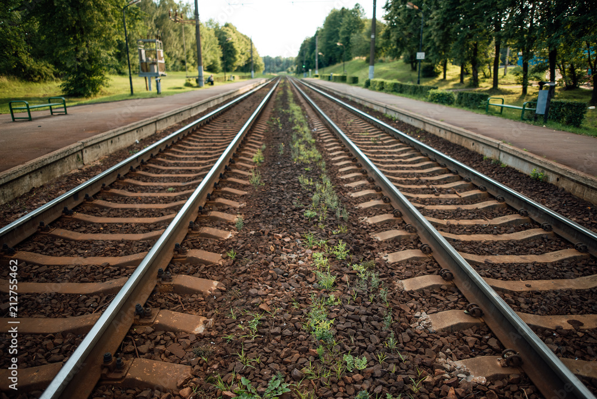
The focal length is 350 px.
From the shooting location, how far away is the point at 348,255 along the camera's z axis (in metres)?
4.01

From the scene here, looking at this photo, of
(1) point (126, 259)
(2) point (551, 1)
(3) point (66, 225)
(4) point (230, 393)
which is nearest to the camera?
(4) point (230, 393)

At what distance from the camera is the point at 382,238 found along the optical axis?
14.5 feet

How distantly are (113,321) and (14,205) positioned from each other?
4.09 metres

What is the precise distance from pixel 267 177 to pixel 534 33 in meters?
22.3

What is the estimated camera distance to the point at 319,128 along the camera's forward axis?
12234mm

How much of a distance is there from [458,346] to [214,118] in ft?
43.2

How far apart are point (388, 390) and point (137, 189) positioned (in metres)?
5.11

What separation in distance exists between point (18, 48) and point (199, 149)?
16507 mm

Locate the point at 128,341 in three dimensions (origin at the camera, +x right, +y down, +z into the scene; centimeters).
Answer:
(-128, 107, 263)

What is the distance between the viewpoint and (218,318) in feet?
9.88

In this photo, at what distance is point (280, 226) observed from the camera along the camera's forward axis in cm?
473

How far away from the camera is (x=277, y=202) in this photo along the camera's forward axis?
5.51 m

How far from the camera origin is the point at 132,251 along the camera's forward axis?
3918 millimetres

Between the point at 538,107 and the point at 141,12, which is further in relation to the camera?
the point at 141,12

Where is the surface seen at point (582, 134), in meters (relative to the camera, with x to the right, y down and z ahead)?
(8.10, -1.85, 9.98)

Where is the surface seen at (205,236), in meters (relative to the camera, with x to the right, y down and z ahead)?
(-1.15, 0.46, 4.34)

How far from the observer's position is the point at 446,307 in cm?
315

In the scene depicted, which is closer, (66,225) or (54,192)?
(66,225)

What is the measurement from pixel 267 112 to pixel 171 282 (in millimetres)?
13949

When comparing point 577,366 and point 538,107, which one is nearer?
point 577,366

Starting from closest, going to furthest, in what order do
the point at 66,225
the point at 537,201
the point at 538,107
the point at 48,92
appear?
the point at 66,225
the point at 537,201
the point at 538,107
the point at 48,92

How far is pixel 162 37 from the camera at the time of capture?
64375mm
